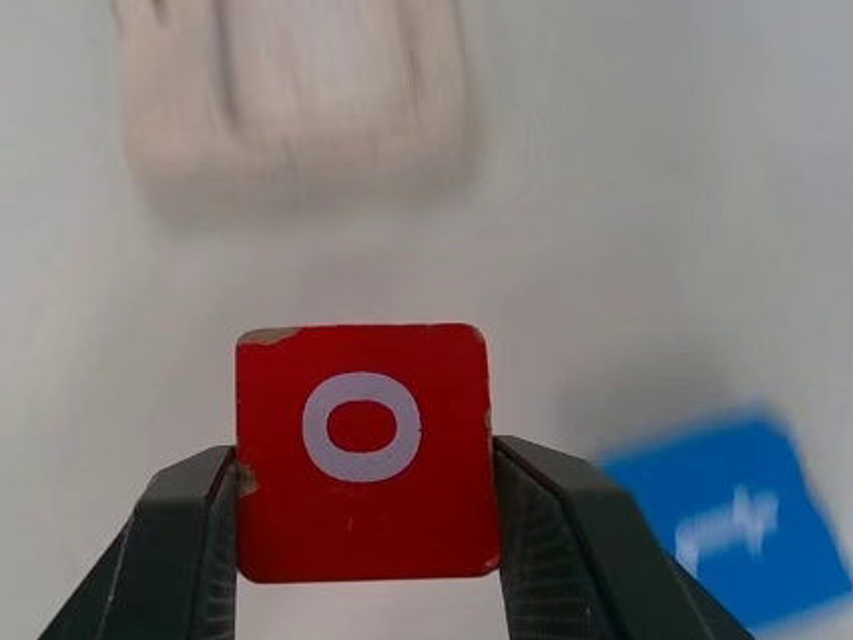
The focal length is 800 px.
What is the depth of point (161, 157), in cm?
14.3
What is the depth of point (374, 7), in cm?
14.8
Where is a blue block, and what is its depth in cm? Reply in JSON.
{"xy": [723, 494], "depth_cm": 12.0}
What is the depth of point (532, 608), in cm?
8.3
